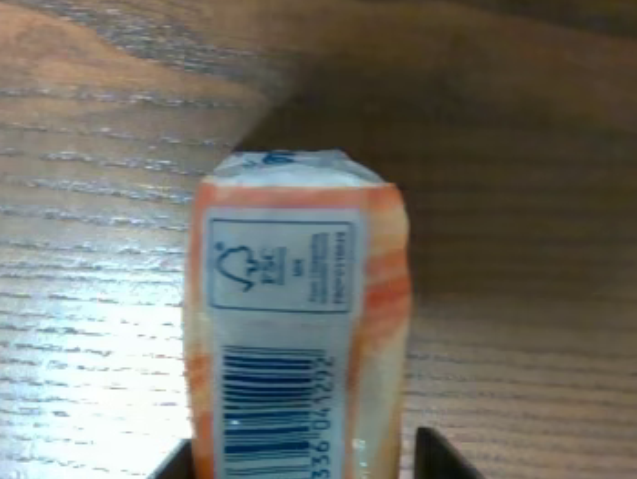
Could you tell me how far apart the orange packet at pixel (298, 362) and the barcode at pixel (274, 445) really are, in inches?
0.4 inches

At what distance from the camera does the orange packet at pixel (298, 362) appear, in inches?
2.8 inches

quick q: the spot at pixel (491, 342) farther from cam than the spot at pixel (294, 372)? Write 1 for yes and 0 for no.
1

